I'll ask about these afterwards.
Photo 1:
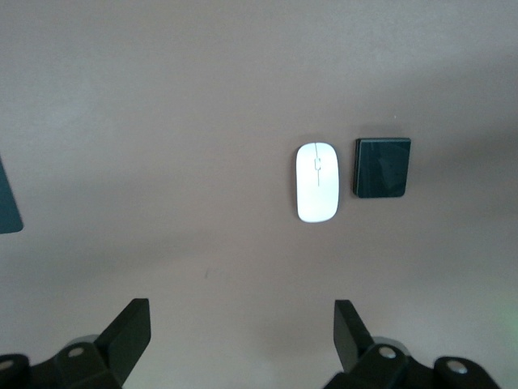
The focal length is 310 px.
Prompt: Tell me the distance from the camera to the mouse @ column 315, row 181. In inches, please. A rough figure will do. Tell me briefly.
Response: 17 inches from the camera.

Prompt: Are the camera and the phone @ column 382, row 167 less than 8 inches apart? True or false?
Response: False.

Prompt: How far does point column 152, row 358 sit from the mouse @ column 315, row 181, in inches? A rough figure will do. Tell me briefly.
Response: They're about 15 inches apart.

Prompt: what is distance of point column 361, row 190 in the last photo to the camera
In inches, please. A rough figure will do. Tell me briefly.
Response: About 17 inches from the camera.

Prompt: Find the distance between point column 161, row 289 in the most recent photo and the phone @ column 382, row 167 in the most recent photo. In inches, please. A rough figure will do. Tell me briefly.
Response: It comes to 15 inches.

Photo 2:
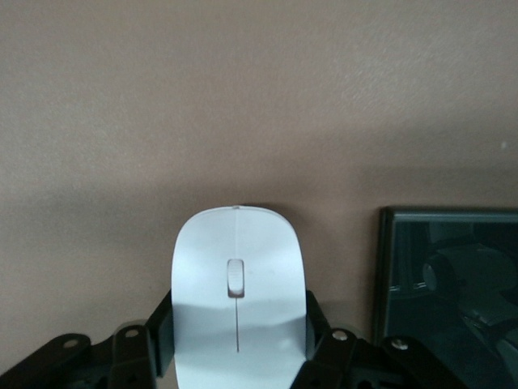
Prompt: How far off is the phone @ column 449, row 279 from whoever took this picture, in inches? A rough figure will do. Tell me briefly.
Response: It's roughly 5 inches from the lens.

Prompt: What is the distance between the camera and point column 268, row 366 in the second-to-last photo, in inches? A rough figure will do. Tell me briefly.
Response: The depth is 21 inches.

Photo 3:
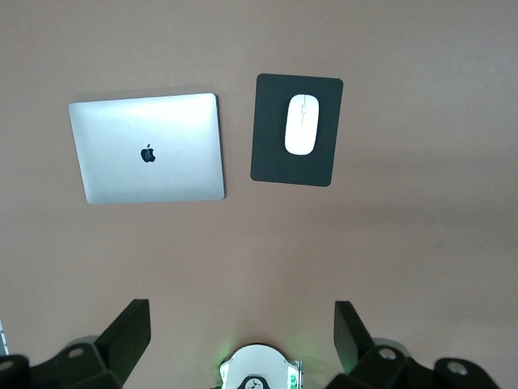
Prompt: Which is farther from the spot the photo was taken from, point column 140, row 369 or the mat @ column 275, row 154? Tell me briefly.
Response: That would be point column 140, row 369.

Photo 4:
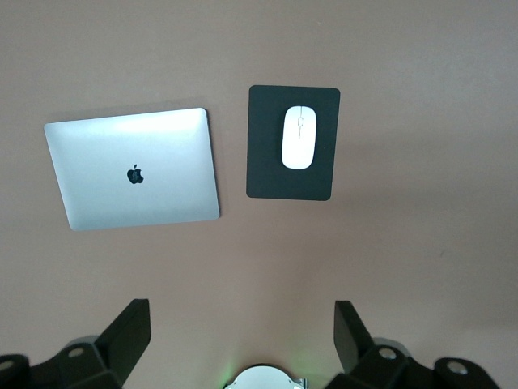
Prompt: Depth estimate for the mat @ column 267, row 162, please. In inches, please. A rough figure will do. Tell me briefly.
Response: The mat @ column 267, row 162 sits about 23 inches away.

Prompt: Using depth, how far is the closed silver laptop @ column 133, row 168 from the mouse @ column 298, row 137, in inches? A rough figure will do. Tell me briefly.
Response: My estimate is 12 inches.

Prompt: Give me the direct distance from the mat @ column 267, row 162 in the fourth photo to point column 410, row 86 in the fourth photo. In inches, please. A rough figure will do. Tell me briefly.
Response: Approximately 11 inches.

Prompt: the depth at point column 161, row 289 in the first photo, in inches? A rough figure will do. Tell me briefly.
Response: 19 inches or so.

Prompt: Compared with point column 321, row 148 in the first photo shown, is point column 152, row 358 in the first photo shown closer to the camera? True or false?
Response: False.

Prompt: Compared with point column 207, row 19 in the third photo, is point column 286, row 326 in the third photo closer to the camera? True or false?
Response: False.

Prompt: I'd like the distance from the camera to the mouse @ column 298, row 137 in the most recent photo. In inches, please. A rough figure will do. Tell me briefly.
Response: Around 22 inches.

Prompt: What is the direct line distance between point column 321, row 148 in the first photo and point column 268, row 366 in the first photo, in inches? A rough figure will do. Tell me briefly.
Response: 15 inches or so.

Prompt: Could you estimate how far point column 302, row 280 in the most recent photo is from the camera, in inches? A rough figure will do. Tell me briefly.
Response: I'd estimate 26 inches.

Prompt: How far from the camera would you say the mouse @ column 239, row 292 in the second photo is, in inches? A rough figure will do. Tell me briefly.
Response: 5 inches.

